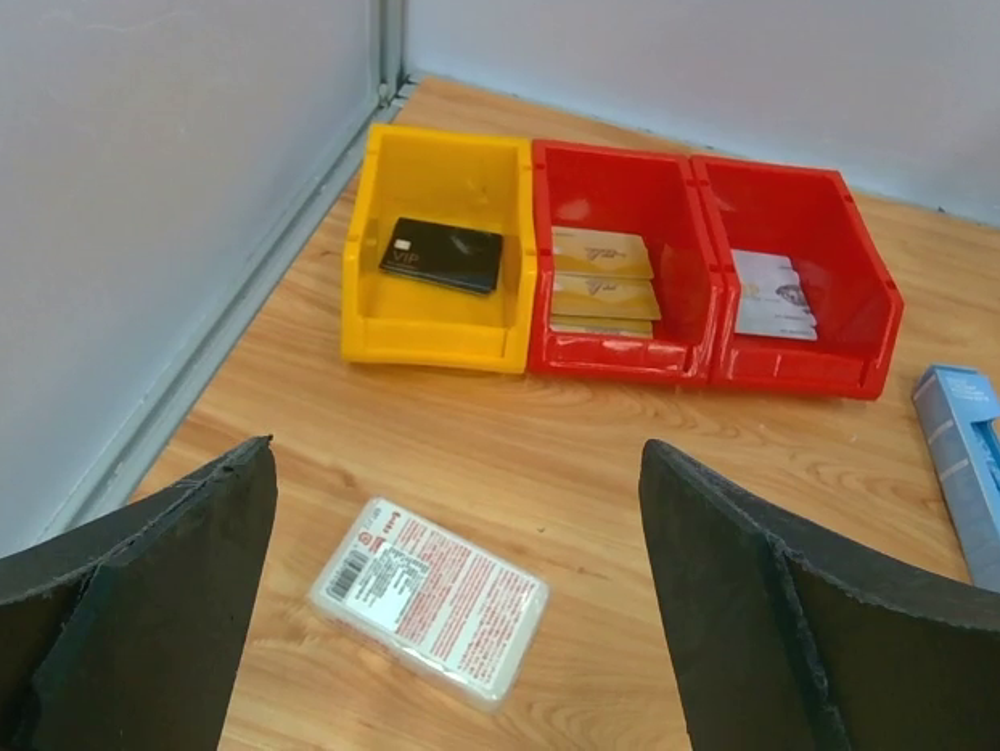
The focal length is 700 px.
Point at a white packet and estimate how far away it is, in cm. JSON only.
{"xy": [413, 586], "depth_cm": 35.8}
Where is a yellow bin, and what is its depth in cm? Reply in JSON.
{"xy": [447, 179], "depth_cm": 52.6}
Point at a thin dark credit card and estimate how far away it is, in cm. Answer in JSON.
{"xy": [438, 253], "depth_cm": 52.9}
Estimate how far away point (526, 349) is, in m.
0.447
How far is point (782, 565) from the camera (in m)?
0.085
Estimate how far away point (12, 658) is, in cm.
6.1
